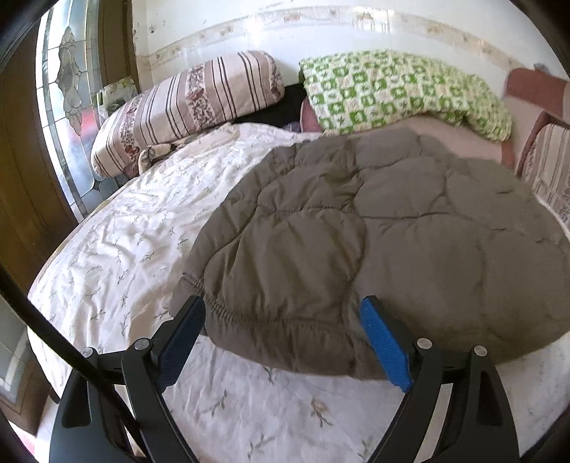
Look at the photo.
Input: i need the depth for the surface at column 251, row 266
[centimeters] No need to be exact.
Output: 14 centimeters
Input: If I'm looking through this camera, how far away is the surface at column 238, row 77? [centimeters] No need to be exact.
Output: 52 centimeters
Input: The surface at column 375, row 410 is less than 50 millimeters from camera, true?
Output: No
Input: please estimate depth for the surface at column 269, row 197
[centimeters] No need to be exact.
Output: 20 centimeters
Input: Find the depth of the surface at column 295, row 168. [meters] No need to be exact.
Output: 0.24 meters
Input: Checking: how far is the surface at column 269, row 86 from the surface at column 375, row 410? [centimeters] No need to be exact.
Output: 75 centimeters
